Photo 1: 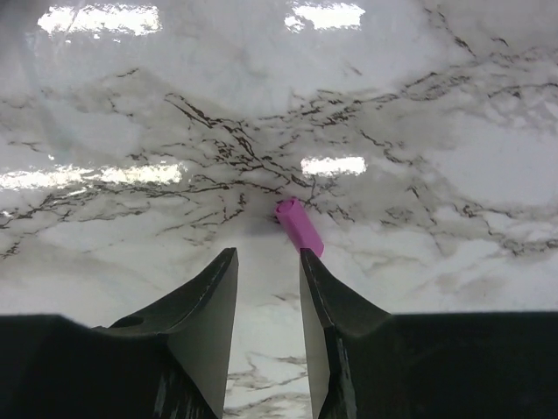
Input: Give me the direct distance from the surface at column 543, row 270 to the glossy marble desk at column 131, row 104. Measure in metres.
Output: 0.231 m
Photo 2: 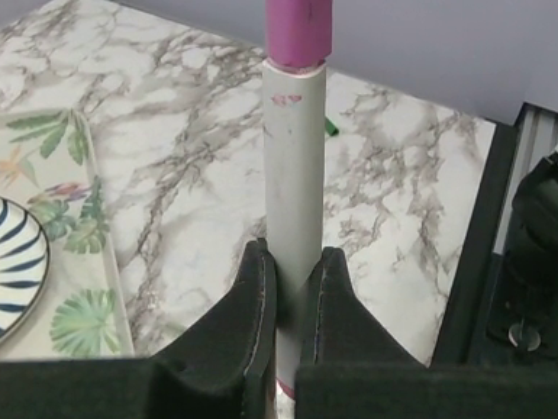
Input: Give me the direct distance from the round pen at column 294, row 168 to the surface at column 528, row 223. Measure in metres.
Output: 0.461 m
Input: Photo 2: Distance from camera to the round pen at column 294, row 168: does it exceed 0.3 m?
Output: no
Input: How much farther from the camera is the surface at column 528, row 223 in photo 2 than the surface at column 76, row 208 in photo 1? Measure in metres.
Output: 0.363 m
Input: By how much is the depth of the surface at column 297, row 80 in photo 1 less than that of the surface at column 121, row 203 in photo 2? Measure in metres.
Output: 0.488 m
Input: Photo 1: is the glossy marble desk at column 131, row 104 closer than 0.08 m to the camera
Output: no
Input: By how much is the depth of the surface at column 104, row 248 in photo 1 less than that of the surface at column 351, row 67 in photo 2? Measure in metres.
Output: 0.707 m
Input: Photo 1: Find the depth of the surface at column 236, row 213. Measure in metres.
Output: 0.160 m
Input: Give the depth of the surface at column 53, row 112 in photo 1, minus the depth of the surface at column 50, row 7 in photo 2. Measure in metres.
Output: -0.757 m
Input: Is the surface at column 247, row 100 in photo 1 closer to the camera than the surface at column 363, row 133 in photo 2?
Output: yes
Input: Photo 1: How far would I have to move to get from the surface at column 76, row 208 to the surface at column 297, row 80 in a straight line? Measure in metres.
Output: 0.111 m
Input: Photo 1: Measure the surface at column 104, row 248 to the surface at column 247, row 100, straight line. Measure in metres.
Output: 0.097 m
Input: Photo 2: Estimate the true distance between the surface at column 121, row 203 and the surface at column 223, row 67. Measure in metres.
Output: 0.287 m
